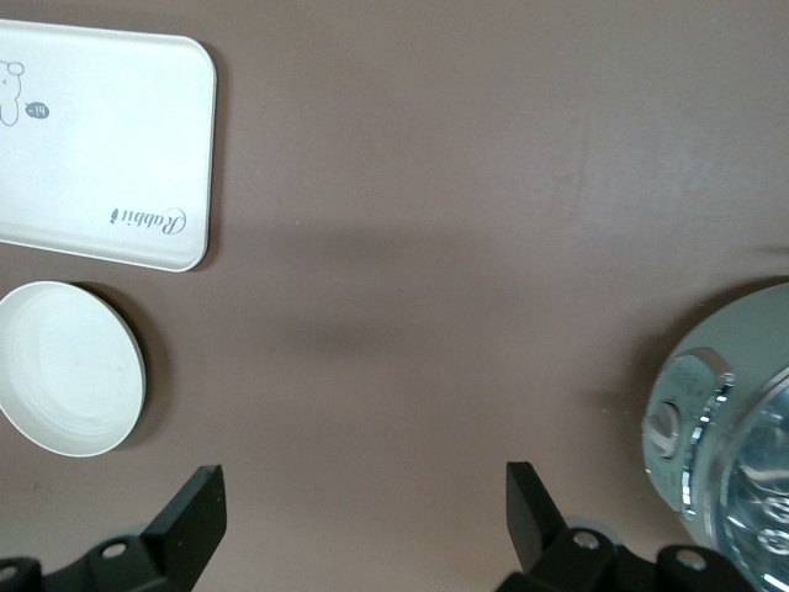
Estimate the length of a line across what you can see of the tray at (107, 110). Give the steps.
Physical span ≈ 21.7 cm
Opposite edges: (97, 257), (109, 31)
Apparent span = √((109 - 97)² + (257 - 31)²) = 226 px
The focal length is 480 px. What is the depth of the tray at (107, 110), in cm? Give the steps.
Depth = focal length × physical span / apparent span = 480 × 21.7 / 226 = 46.1 cm
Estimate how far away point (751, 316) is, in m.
0.35
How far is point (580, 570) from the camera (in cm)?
9.3
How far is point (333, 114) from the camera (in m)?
0.42
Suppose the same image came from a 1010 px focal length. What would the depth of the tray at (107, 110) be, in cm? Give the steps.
Depth = focal length × physical span / apparent span = 1010 × 21.7 / 226 = 97.0 cm
